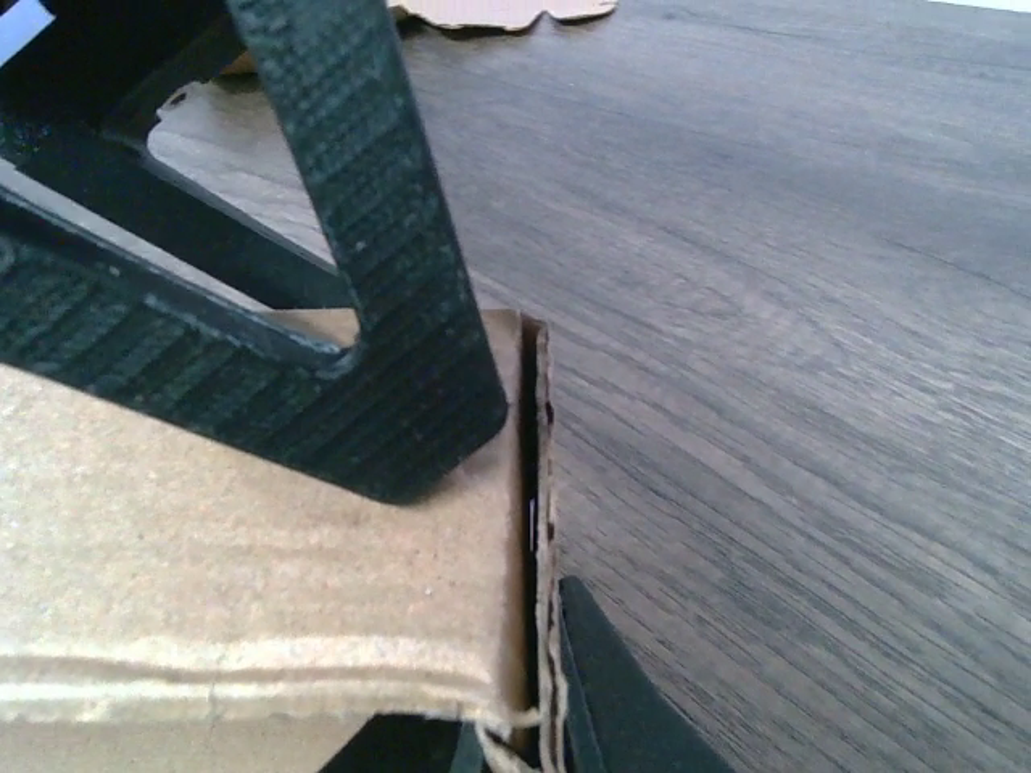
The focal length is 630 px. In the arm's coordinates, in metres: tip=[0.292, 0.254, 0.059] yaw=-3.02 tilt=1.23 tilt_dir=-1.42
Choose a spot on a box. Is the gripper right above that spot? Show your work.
Box: pixel (216, 611)
Spot straight below the gripper: (522, 613)
Offset right in the image ≈ -0.024 m
Offset up in the image ≈ -0.018 m
Image right, in the arm's axes = (cos(yaw), sin(yaw)) = (cos(-3.02), sin(-3.02)) = (-0.993, -0.121)
Image up, in the arm's axes = (-sin(yaw), cos(yaw)) = (0.121, -0.993)
Move = offset right × image right + offset up × image up = -0.024 × (-0.993, -0.121) + (-0.018) × (0.121, -0.993) = (0.022, 0.021) m
New position = tip + move = (0.292, 0.254) + (0.022, 0.021) = (0.314, 0.275) m
Length of the move = √(0.022² + 0.021²) = 0.030 m
Lined up (within 0.02 m)? 0.030 ≥ 0.02, so no
